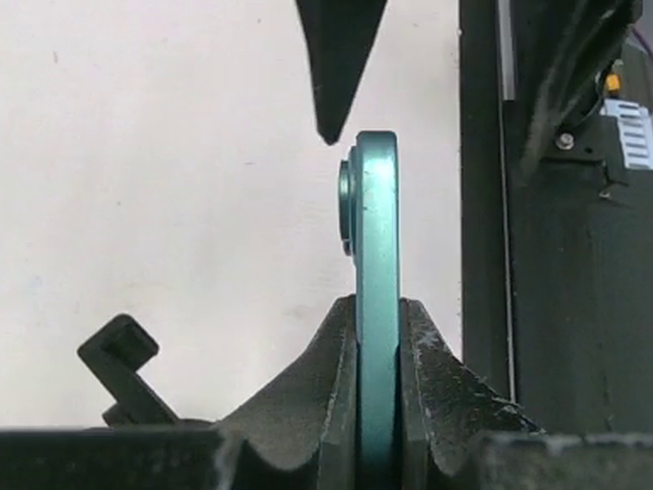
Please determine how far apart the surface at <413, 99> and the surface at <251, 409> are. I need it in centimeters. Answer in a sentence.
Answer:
Measured point to point, the surface at <413, 99> and the surface at <251, 409> are 50.6 cm apart.
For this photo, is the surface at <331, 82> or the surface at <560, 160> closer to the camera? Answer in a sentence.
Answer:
Of the surface at <331, 82> and the surface at <560, 160>, the lower depth value goes to the surface at <331, 82>.
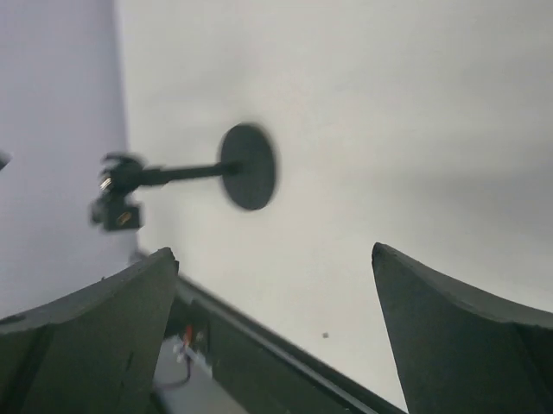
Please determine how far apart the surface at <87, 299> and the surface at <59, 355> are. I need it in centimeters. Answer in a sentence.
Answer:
Measured point to point, the surface at <87, 299> and the surface at <59, 355> are 2.1 cm apart.
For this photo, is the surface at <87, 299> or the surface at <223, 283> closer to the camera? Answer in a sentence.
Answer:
Of the surface at <87, 299> and the surface at <223, 283>, the lower depth value goes to the surface at <87, 299>.
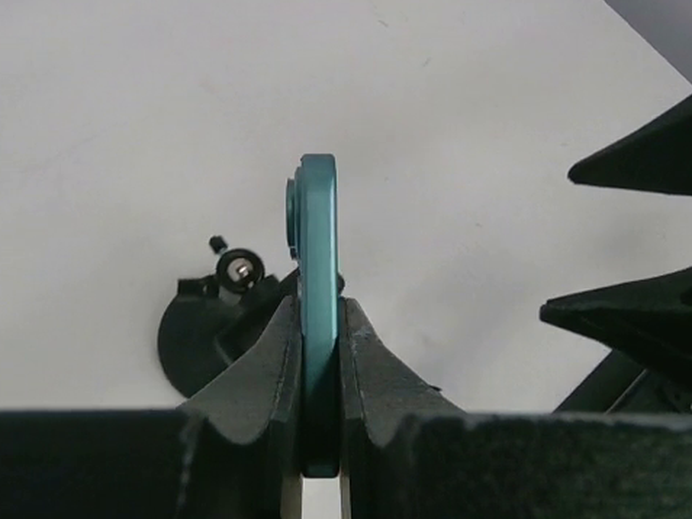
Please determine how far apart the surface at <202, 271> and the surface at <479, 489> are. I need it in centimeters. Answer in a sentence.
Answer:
Measured point to point, the surface at <202, 271> and the surface at <479, 489> are 47.5 cm apart.
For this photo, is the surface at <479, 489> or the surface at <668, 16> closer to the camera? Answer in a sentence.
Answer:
Of the surface at <479, 489> and the surface at <668, 16>, the lower depth value goes to the surface at <479, 489>.
